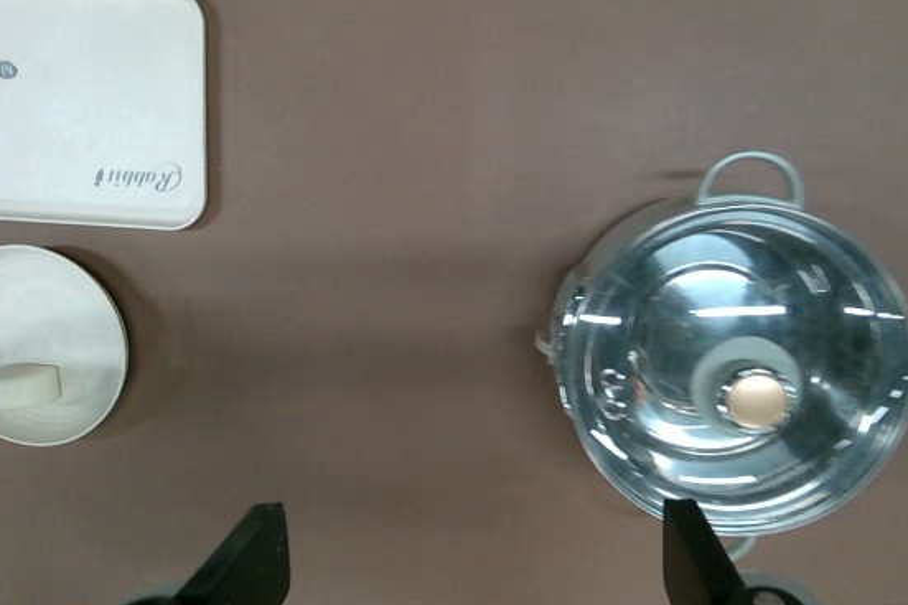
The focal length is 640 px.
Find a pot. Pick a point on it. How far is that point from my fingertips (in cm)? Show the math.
Where the fingertips would meet: at (476, 511), depth ≈ 16.4 cm
Pot: at (739, 376), depth ≈ 40.5 cm
Forward = object depth - fingertip depth = 40.5 - 16.4 = 24.1 cm
Right of the fingertips ≈ 15.1 cm
Down from the fingertips ≈ 0.2 cm
Straight-line distance = √(forward² + right² + down²) = √(24.1² + 15.1² + 0.2²) = 28.4 cm
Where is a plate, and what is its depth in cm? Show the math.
Position in the image: (53, 309)
Opposite edges: (57, 253), (57, 444)
Apparent size = 444 - 253 = 191 px
Physical size ≈ 19.2 cm
Distance from the camera = focal length · physical size / apparent size = 640 · 19.2 / 191 = 64.3 cm
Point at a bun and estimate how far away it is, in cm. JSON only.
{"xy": [22, 379], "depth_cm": 61.7}
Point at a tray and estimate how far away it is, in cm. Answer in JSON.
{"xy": [86, 106], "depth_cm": 58.8}
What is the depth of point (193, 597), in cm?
11.3
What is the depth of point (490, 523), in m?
0.618
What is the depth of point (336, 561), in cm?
63.8
